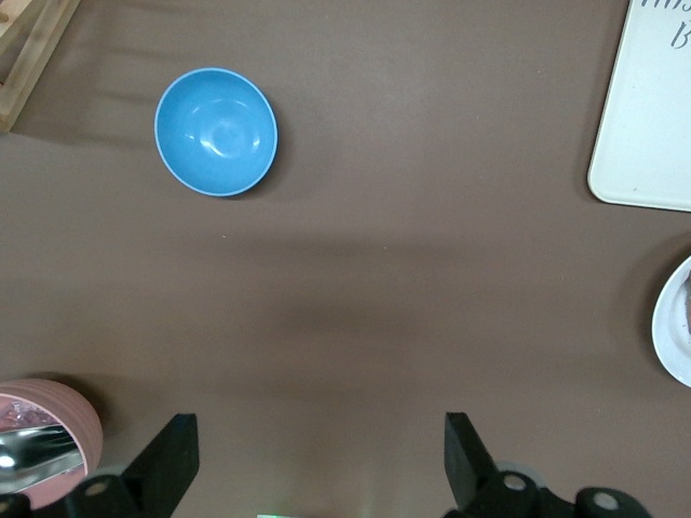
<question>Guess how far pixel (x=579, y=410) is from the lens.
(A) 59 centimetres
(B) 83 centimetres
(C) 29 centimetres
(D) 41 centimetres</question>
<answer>A</answer>
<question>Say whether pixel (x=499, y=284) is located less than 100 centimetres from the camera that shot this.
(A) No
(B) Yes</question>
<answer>B</answer>
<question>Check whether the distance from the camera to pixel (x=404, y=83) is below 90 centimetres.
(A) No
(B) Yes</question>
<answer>B</answer>
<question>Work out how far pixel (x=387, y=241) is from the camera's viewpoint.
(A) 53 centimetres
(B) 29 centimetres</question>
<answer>A</answer>
